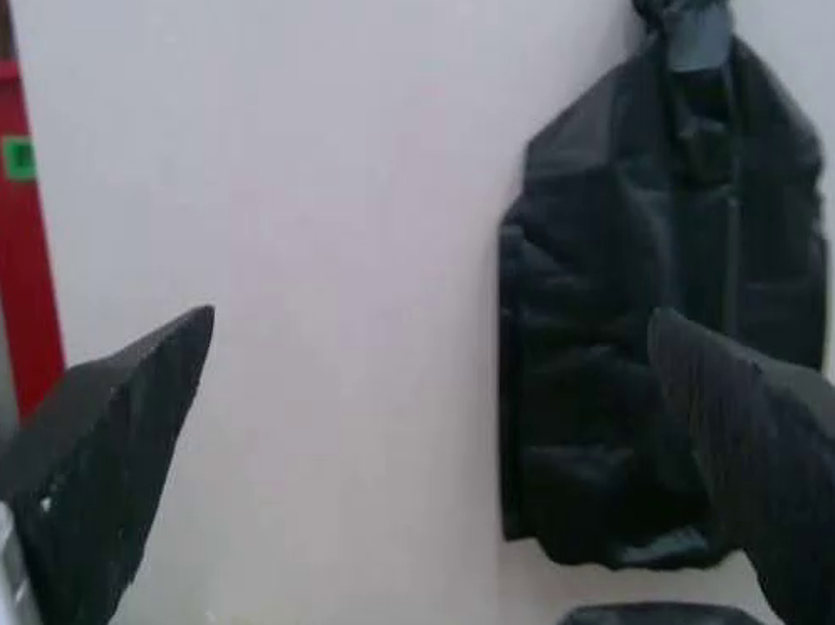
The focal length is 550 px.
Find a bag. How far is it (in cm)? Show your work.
Location: (669, 195)
Opposite edges: (500, 250), (825, 250)
Apparent size = 825 − 500 = 325 px
Physical size ≈ 29.7 cm
Distance = focal length × physical size ÷ apparent size = 550 × 29.7 ÷ 325 = 50.3 cm
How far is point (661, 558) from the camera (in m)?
0.487
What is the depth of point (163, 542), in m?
0.612
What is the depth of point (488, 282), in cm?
54.0
